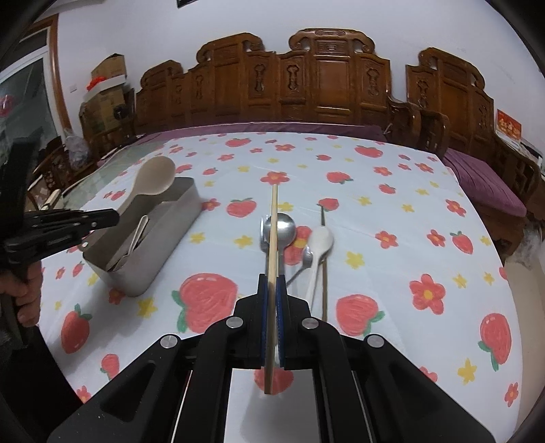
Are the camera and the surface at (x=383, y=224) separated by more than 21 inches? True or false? False
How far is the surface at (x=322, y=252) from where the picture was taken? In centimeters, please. Approximately 24.0 centimeters.
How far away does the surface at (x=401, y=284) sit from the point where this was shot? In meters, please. About 0.209 meters.
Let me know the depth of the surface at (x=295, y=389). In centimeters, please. Somewhere near 14.4 centimeters.
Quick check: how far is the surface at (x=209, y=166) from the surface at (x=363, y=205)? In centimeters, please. roughly 36.7 centimeters
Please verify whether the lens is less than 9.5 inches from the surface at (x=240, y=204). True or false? False
